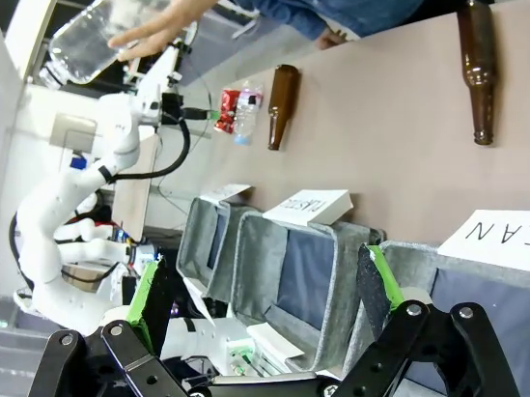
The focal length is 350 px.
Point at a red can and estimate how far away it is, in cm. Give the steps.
Position in the image: (224, 125)
Opposite edges: (223, 132), (230, 90)
Span in the image = sqrt((230 - 223)^2 + (132 - 90)^2) = 43 px
Physical span ≈ 12.7 cm
Depth = focal length * physical span / span in the image = 350 * 12.7 / 43 = 103.4 cm
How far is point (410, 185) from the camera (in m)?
0.474
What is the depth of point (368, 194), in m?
0.544
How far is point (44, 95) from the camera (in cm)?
493.2
